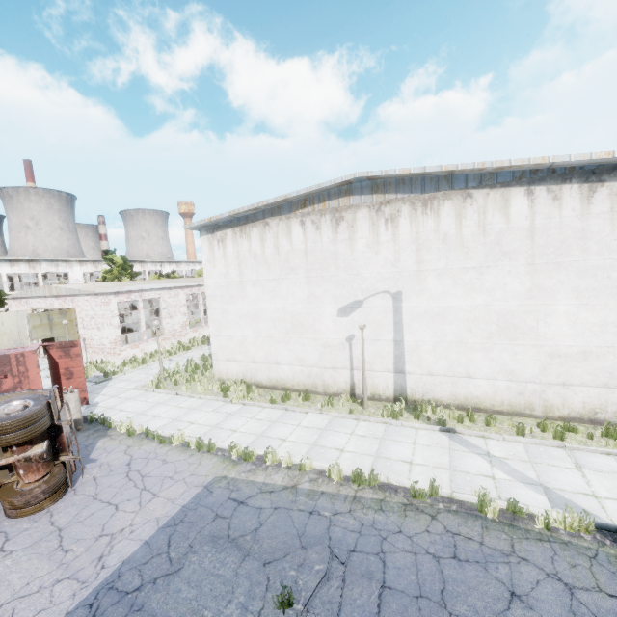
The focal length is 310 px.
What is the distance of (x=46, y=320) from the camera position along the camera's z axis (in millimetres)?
20797

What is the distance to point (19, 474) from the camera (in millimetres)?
7742

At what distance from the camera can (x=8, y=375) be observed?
11.7 m

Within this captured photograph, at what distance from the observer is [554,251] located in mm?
9797

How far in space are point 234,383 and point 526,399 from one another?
12101mm

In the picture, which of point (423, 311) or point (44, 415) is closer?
point (44, 415)

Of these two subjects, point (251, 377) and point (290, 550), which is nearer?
point (290, 550)

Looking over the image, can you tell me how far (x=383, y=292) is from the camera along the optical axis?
12.1 metres

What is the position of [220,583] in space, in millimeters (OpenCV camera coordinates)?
(-1579, 4928, 5523)

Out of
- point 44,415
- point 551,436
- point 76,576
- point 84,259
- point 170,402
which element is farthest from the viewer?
point 84,259

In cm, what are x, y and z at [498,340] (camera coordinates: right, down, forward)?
(663, 112, 1073)

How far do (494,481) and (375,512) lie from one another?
127 inches

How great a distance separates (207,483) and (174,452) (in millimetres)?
2249

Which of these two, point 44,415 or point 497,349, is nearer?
point 44,415

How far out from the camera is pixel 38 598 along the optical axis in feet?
18.1

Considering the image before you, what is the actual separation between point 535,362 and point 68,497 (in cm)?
1447

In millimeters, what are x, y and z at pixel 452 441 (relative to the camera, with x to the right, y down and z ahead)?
(4478, 4119, 9586)

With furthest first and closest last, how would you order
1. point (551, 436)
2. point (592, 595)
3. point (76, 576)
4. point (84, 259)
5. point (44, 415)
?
1. point (84, 259)
2. point (551, 436)
3. point (44, 415)
4. point (76, 576)
5. point (592, 595)

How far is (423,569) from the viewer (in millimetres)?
5594

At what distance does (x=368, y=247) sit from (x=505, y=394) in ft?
23.7

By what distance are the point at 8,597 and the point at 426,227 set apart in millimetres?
13866

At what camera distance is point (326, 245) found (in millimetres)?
12789

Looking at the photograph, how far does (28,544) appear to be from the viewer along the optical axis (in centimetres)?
670
